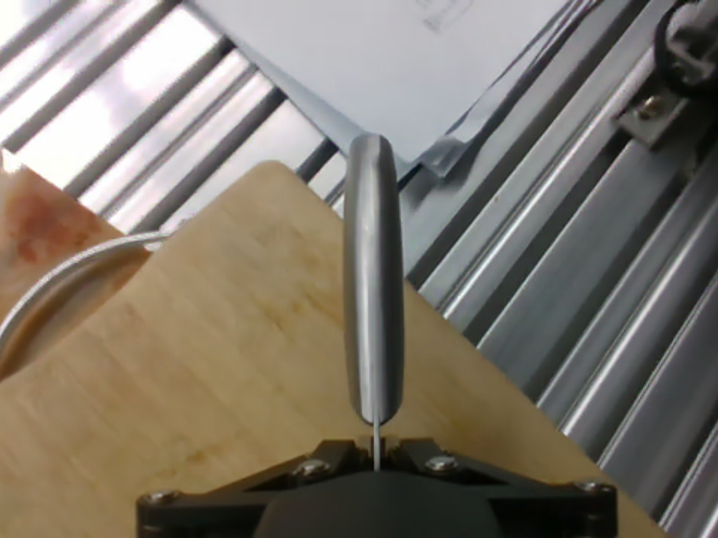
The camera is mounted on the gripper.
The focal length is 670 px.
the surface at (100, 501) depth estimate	0.280 metres
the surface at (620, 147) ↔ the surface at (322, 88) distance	0.165 metres
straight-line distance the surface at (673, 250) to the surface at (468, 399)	0.142 metres
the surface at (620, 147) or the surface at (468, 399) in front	the surface at (468, 399)
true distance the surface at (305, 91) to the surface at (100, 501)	0.218 metres
